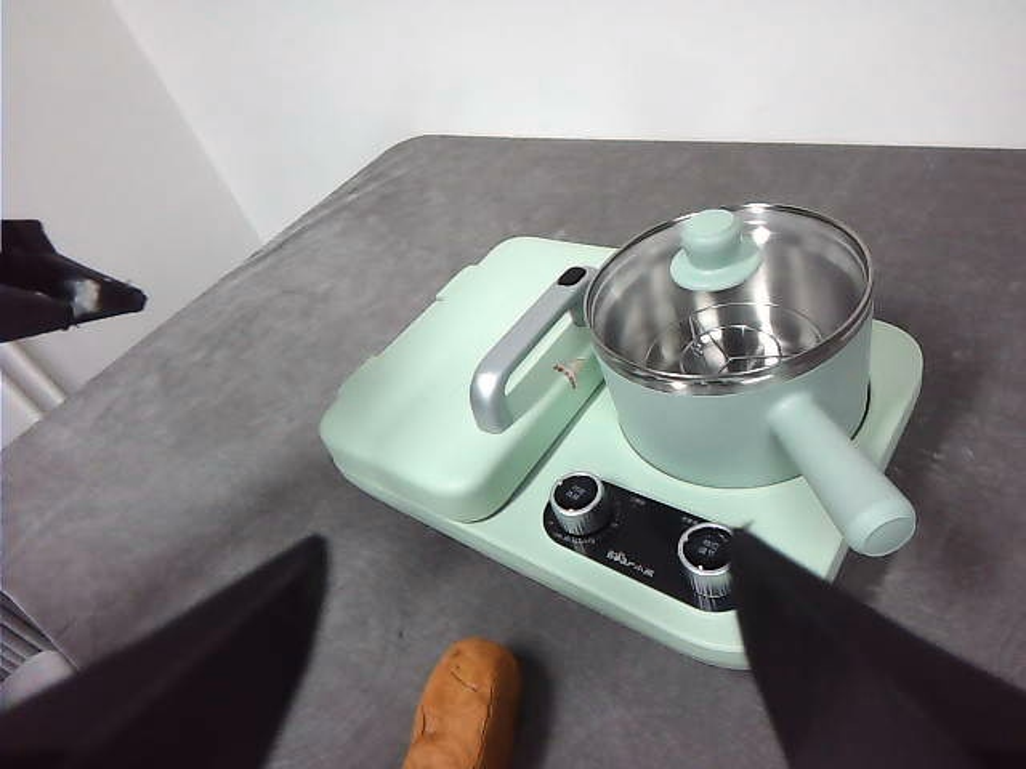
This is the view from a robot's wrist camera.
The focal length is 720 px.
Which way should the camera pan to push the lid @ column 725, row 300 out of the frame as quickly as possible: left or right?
left
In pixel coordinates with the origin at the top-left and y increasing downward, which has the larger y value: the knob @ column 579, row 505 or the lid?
the knob
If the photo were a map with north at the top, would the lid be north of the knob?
yes
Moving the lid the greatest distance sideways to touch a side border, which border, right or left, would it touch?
left
